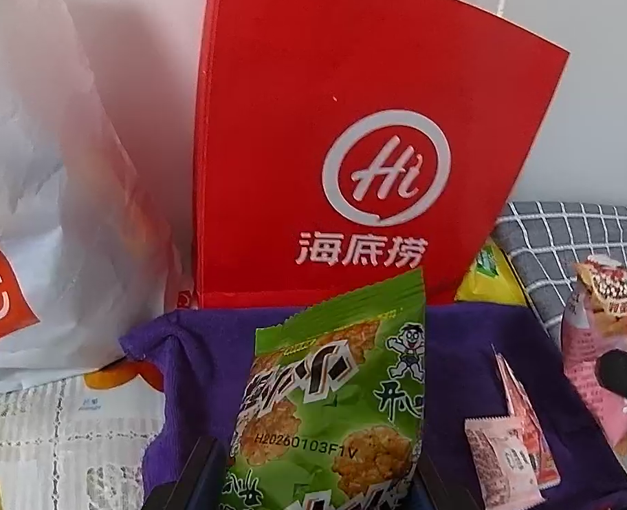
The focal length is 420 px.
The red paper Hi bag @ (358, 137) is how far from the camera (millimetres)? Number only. 237
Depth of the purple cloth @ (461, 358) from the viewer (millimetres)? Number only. 340
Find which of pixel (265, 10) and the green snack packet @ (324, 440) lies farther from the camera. pixel (265, 10)
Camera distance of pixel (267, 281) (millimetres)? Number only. 297
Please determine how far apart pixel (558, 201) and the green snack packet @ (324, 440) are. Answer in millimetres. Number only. 497
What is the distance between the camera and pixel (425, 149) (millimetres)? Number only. 251
